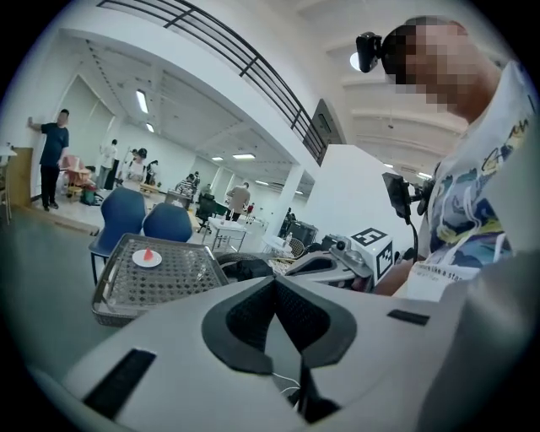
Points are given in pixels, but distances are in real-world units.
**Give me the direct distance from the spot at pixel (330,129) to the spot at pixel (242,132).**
4.69 metres

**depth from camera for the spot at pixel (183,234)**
1.03 metres

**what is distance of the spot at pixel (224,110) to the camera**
2.08 metres

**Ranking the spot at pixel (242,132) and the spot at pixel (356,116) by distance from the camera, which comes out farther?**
the spot at pixel (356,116)

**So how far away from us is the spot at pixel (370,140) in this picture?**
4.82 metres

